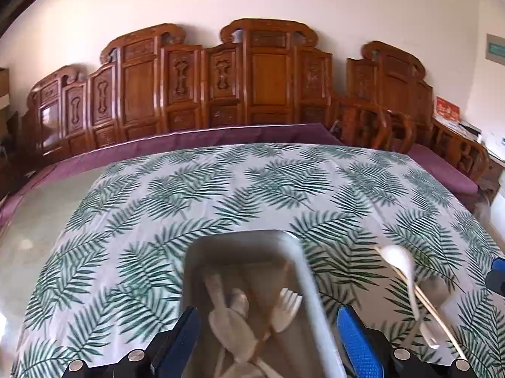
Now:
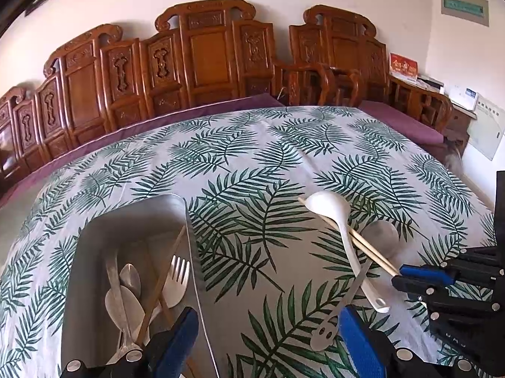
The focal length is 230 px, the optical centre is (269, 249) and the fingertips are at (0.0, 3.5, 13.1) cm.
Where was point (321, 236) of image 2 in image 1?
[392, 283]
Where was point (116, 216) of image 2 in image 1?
[224, 239]
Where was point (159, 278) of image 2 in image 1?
[264, 305]
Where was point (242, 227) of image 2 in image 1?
[331, 267]
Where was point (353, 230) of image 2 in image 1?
[414, 282]
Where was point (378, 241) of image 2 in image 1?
[433, 293]
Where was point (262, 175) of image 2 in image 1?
[341, 219]
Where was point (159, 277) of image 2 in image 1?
[263, 303]
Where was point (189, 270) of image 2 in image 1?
[301, 302]
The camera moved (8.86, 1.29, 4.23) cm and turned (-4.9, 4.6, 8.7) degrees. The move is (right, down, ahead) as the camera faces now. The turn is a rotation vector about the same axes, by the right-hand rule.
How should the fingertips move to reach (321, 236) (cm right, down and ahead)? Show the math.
Match in image 1: (392, 283)
Lens distortion: too large to triangulate
Estimated depth ≈ 24.9 cm
Right of the camera ≈ 5.8 cm
Down from the camera ≈ -1.5 cm
From the fingertips = (right, down, depth) - fingertips = (5.8, -1.5, 24.9) - (0.0, 3.5, 13.1) = (5.8, -5.0, 11.8) cm
Would the fingertips close on that exact spot? no
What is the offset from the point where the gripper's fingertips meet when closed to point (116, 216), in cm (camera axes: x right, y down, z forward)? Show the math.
Match in image 1: (224, 239)
Lens distortion: too large to triangulate
Estimated depth ≈ 20.0 cm
Right of the camera ≈ -16.0 cm
Down from the camera ≈ -3.5 cm
From the fingertips = (right, down, depth) - fingertips = (-16.0, -3.5, 20.0) - (0.0, 3.5, 13.1) = (-16.0, -7.0, 6.9) cm
Would the fingertips close on that exact spot? no
